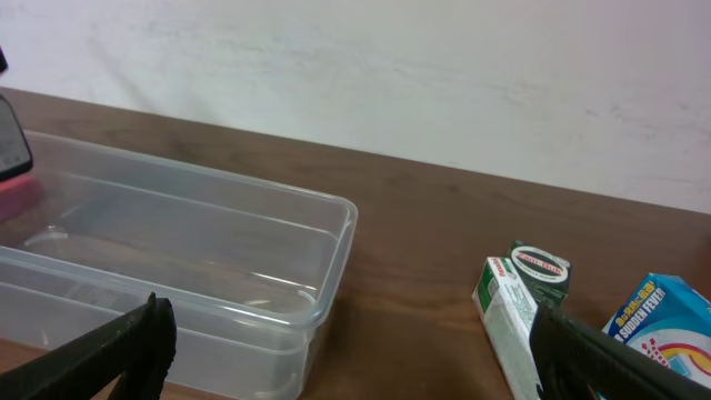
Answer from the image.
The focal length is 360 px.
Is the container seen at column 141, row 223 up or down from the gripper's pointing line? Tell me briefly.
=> The gripper should go down.
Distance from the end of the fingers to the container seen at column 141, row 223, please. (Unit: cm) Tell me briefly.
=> Right now, the container is 31.2cm from the gripper tips.
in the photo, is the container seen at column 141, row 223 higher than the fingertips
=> Yes.
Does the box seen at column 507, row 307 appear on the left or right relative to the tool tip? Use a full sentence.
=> Compared with the jaws, the box seen at column 507, row 307 is off to the right.
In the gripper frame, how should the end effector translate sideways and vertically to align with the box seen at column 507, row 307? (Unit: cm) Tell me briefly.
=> Go 12.1cm to the right and 12.4cm down.
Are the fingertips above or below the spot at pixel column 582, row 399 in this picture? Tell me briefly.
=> The fingertips appear above the spot at pixel column 582, row 399 in the picture.
